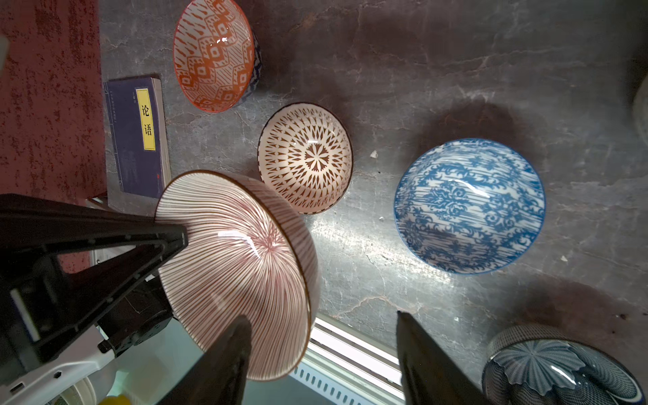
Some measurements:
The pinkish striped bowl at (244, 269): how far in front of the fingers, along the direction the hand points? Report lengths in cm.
About 6.8 cm along the axis.

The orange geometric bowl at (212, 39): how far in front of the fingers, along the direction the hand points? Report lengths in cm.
About 28.4 cm along the axis.

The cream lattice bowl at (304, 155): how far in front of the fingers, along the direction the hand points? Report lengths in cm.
About 21.9 cm along the axis.

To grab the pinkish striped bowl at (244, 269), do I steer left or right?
Easy: left.

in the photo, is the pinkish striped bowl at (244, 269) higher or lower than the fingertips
In the photo, the pinkish striped bowl at (244, 269) appears higher than the fingertips.

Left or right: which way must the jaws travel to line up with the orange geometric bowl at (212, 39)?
From what I can see, left.

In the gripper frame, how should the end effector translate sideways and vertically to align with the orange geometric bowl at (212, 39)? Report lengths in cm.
Shift 14.1 cm to the left and 12.8 cm up.

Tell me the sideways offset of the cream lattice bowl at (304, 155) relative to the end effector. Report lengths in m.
Estimate: 0.021 m to the left.

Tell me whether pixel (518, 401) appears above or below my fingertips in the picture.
Pixel (518, 401) appears below the fingertips in the picture.

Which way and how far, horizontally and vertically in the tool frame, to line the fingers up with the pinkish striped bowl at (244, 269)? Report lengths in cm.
Aligning the claw with the pinkish striped bowl at (244, 269) in the gripper frame takes 5.8 cm to the left and 3.3 cm down.

